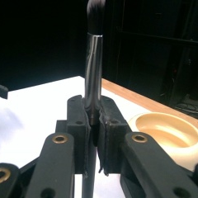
The surface at (137, 59) is further than the surface at (69, 95) by how much? Use centimeters. Roughly is fine.
roughly 100 centimeters

The surface at (47, 86) is further than the surface at (98, 177) by how much? Use centimeters. Roughly is fine.
roughly 30 centimeters

The surface at (38, 87) is further than the surface at (161, 115) by how much? Use centimeters. Roughly is fine.
roughly 29 centimeters

Next, the distance between the surface at (98, 177) and the surface at (161, 115). Use centimeters. Roughly is fine.
roughly 14 centimeters

